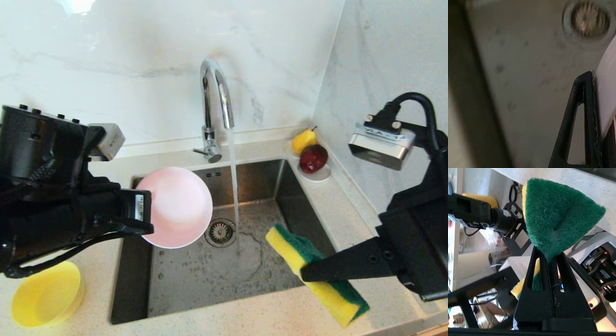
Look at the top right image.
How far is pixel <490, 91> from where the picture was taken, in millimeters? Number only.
563
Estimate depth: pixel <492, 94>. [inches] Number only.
22.1
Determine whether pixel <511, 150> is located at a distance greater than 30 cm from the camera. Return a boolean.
true
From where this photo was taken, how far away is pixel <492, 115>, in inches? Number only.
21.2
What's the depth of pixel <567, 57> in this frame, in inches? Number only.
22.2
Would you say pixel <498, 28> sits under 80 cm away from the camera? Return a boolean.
true
